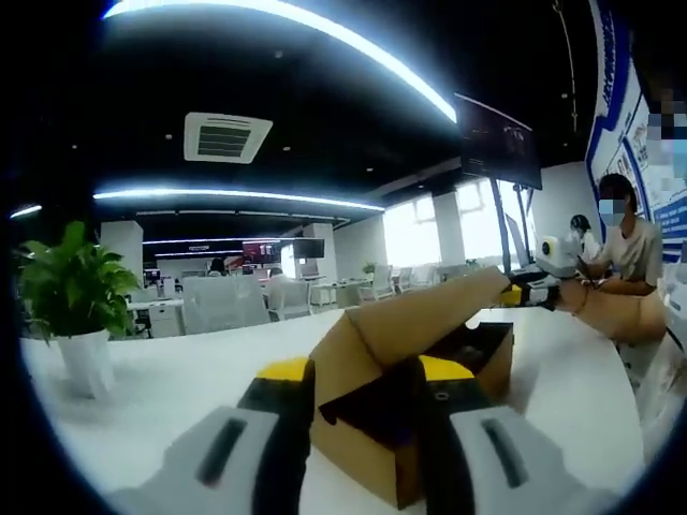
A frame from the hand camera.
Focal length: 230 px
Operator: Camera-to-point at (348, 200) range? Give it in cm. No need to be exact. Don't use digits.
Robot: five hundred ten centimetres
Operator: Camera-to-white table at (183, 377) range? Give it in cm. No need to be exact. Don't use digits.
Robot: thirty-four centimetres
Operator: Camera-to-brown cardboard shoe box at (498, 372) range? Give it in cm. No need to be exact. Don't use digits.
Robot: twenty-three centimetres
